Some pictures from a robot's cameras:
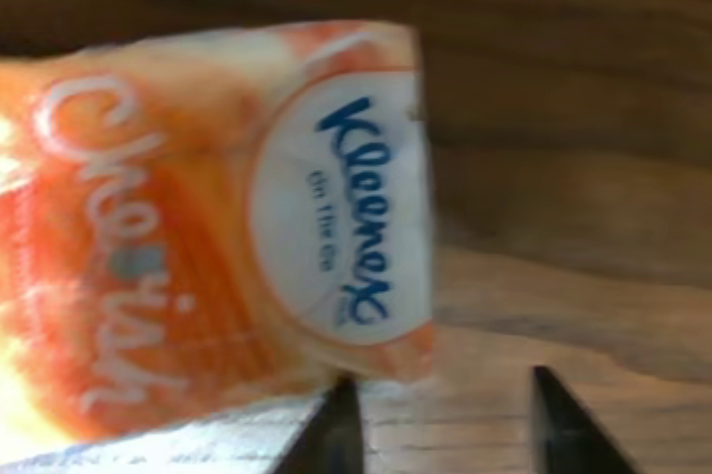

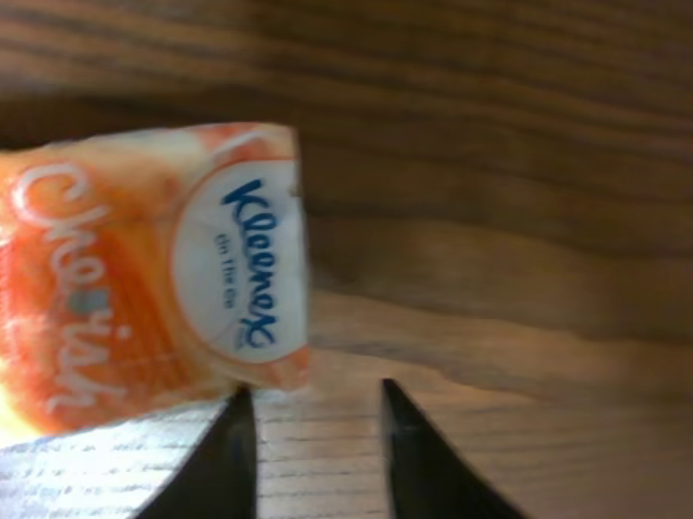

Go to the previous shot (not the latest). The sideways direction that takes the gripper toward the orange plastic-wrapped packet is left.
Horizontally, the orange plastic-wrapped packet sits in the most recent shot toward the left.
